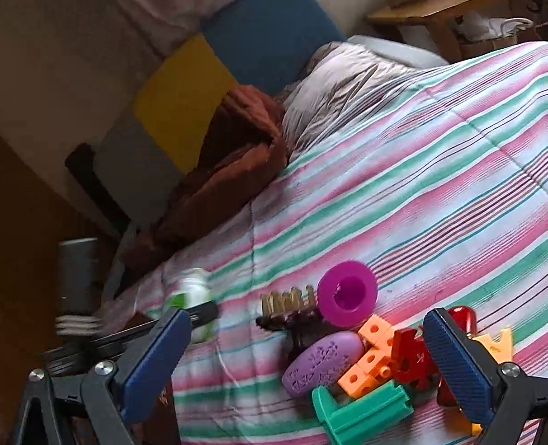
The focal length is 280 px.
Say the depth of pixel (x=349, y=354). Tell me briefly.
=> Close to 18.7 cm.
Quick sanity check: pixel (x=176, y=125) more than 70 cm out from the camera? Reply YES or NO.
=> YES
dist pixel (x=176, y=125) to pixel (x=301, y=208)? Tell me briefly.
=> Roughly 74.9 cm.
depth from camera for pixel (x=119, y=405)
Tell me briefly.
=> Somewhere near 5.9 cm.
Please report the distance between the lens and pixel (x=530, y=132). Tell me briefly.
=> The depth is 19.2 cm.
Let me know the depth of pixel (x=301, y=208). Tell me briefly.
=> The camera is 36.6 cm from pixel (x=301, y=208).
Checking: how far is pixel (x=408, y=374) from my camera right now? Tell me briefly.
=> Estimated at 14.6 cm.
